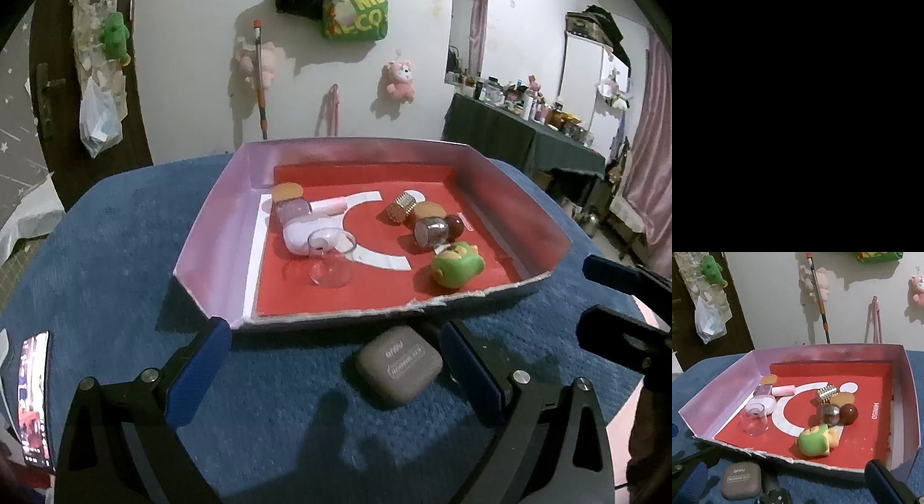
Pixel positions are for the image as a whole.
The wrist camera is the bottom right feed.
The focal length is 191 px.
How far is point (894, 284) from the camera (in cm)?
95.6
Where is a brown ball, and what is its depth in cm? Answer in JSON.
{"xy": [849, 414], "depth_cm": 24.4}
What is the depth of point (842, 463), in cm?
20.6
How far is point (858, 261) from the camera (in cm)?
91.4
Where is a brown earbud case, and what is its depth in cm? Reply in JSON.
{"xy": [742, 480], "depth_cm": 20.6}
